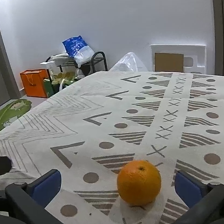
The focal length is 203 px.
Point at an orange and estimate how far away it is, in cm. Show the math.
Position in the image: (139, 182)
Edge pixels: (116, 183), (161, 183)
Apparent span = 161 - 116 = 45 px
Physical span ≈ 3.9 cm
Distance from the camera = focal length · physical span / apparent span = 203 · 3.9 / 45 = 17.6 cm
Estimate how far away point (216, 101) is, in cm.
30.3
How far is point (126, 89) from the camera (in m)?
0.398
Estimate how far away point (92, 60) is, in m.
1.707
